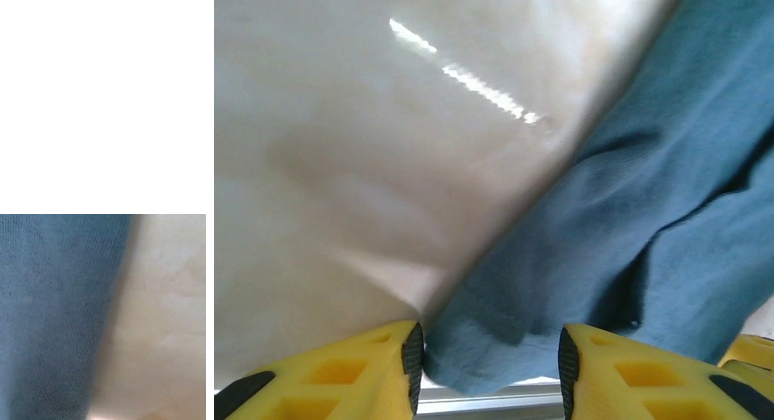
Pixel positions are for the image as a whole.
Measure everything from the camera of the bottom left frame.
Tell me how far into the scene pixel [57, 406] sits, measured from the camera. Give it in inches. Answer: 3.3 inches
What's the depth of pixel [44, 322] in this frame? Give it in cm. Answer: 7.5 centimetres
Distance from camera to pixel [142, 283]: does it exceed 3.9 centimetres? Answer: Yes
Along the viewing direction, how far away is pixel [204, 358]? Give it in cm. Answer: 7.1 centimetres
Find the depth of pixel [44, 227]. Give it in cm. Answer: 6.7 centimetres
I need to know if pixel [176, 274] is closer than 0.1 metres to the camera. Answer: Yes
